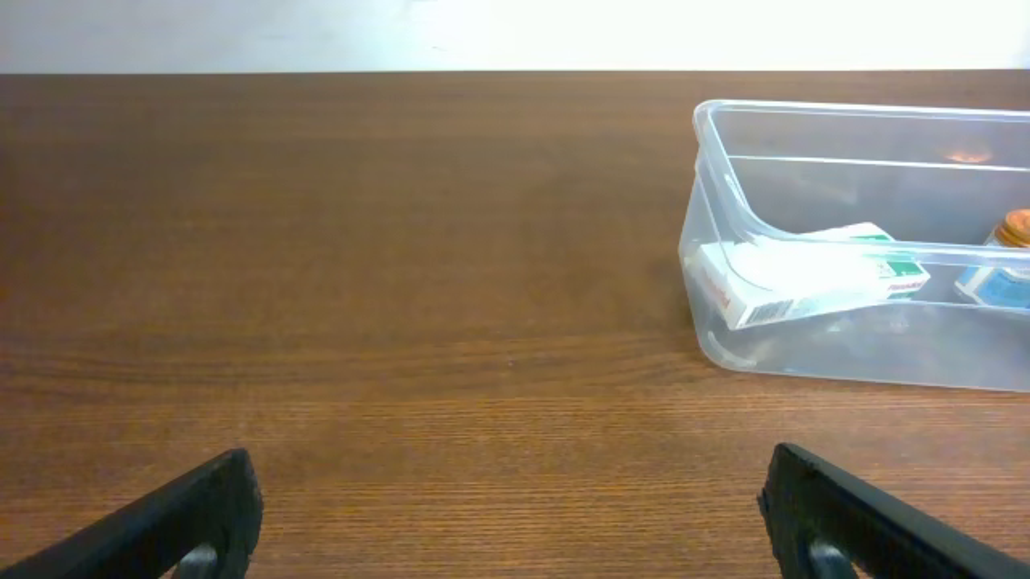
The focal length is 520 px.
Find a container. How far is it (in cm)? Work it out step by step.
Position in the image: (810, 168)
Opposite edges: (852, 379), (862, 107)
Span in the image = √((862 − 852)² + (379 − 107)²) = 272 px
Real span ≈ 15.8 cm
Distance from the camera = focal length × real span / span in the image = 520 × 15.8 / 272 = 30.2 cm
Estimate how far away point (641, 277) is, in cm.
34.1
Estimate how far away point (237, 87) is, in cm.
54.3
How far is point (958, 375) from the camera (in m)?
0.274
